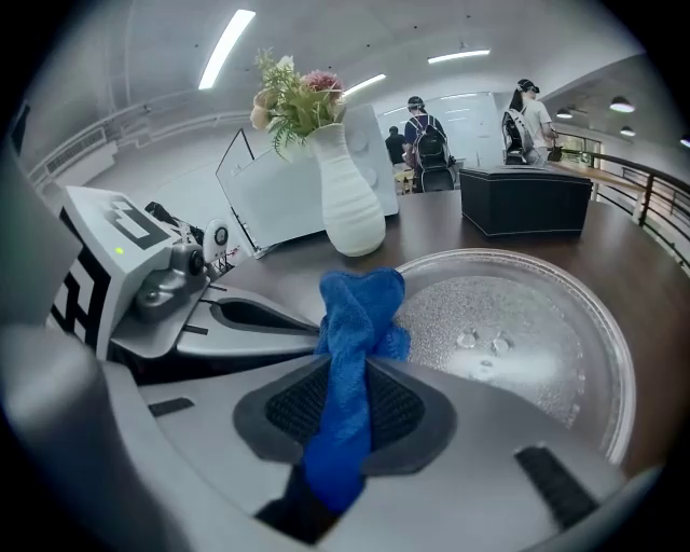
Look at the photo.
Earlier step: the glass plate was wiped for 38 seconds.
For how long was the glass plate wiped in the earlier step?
The glass plate was wiped for 38 seconds.

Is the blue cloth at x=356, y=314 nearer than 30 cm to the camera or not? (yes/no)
yes

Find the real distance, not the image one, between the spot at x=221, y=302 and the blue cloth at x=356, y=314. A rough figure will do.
roughly 10 cm

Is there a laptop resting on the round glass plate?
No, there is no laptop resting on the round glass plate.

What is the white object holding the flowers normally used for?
It is normally used for holding and displaying flowers.

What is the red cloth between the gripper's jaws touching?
The cloth is blue, not red.

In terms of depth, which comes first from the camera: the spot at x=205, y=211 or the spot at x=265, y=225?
Looks like the spot at x=265, y=225.

